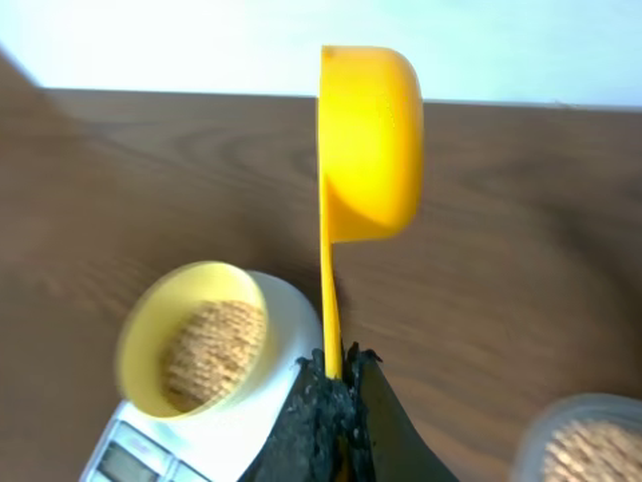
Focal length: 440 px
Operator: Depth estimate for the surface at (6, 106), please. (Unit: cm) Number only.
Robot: 85.3
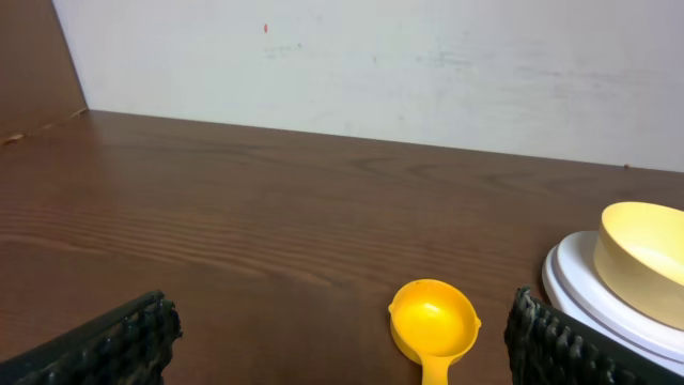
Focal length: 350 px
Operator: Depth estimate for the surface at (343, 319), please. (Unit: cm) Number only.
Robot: 28.6
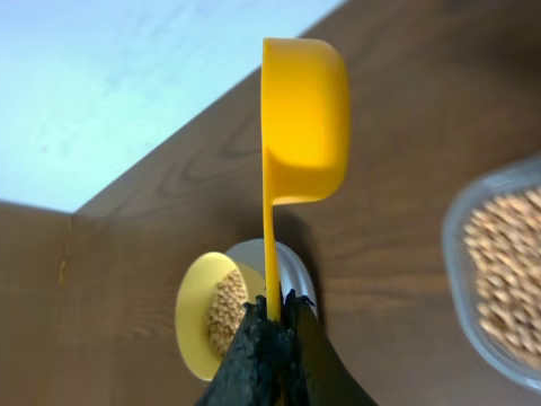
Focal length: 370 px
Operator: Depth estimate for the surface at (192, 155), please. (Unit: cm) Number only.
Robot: 60.7
